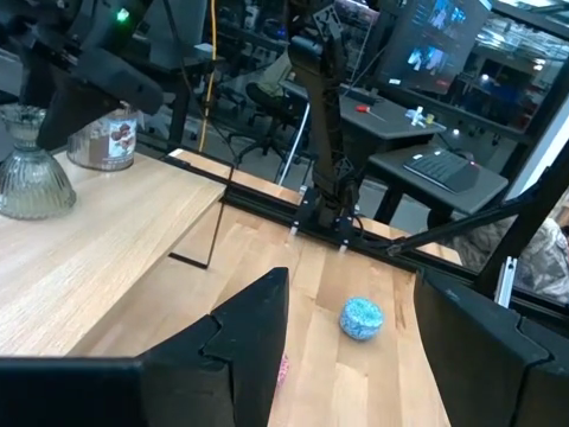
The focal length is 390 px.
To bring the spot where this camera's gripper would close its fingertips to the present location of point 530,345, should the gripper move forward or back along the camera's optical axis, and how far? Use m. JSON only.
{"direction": "back", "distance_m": 0.048}

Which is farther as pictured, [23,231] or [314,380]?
[314,380]

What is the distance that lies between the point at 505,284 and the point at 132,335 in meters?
0.652

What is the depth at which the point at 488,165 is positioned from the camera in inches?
140.54

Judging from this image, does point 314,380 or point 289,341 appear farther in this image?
point 289,341

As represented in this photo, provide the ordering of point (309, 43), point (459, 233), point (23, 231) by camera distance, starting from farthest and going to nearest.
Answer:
1. point (459, 233)
2. point (309, 43)
3. point (23, 231)

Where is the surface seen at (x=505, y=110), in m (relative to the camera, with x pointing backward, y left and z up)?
(-3.430, -2.071, 0.962)

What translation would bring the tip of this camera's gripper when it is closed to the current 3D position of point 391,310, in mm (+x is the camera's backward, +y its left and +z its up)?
(-550, -170, -149)

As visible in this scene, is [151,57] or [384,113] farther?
[151,57]

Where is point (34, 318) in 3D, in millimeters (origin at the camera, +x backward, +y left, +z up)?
(-289, 179, -76)

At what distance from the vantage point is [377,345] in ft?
1.878

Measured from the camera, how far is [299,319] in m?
0.575

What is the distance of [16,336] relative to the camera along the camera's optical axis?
0.274 meters

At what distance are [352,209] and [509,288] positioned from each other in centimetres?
34.0

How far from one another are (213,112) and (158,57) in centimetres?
157.6

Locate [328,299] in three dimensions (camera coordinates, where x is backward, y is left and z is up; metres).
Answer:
(-0.634, -0.075, -0.143)

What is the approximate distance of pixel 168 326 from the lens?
49.8 centimetres

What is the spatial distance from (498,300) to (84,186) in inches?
27.98

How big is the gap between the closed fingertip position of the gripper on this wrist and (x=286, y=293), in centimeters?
2.1

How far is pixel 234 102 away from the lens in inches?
142.34

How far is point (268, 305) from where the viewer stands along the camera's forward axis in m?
0.080

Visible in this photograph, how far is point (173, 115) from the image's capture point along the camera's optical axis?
2.327 m

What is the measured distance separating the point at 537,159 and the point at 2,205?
3960 mm

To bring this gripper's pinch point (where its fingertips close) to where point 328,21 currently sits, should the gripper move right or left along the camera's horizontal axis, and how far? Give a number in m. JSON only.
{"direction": "right", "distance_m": 0.041}

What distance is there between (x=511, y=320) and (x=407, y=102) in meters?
1.683

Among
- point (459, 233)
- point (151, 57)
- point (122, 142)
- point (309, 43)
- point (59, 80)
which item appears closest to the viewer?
point (59, 80)

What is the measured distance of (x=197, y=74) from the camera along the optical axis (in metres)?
2.266
